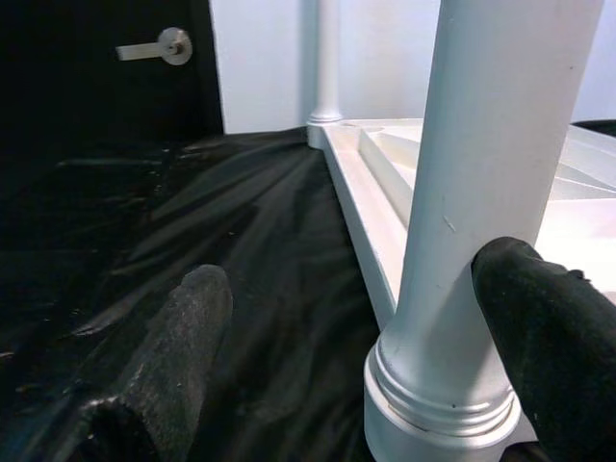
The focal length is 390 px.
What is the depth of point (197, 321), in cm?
7.9
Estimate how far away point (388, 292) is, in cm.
21.3
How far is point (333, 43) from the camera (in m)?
0.55
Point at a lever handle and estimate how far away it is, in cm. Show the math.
Location: (155, 49)
Opposite edges: (117, 46), (192, 46)
Size in the image = 192 - 117 = 75 px
Real size ≈ 12.9 cm
Depth = focal length * real size / size in the image = 390 * 12.9 / 75 = 67.1 cm
